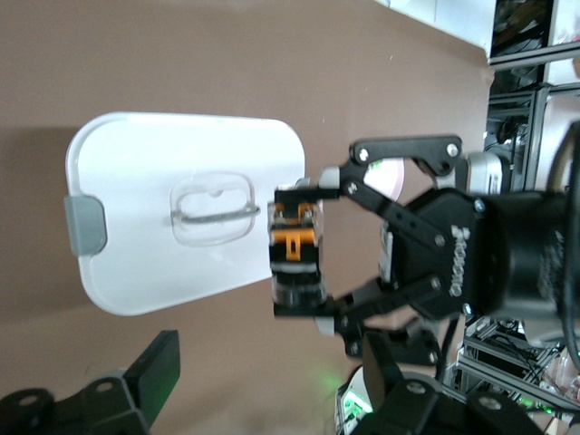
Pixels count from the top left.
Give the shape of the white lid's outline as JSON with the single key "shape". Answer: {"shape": "rounded rectangle"}
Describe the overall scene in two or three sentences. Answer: A white lidded container with a handle on top rests on a plain brownish surface. Black robotic arm parts reach in from the right and the bottom, one of them with an orange piece near its end. Metal framing and cables are visible at the right edge.
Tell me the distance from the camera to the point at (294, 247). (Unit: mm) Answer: 189 mm
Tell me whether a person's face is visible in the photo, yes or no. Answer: No, none is visible.
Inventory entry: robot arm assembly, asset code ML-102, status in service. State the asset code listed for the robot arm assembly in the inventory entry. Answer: The asset code listed is ML-102.
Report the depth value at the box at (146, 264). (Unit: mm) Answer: 420 mm
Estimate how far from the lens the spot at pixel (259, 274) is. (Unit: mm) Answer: 540 mm
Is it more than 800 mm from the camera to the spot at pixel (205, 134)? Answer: no
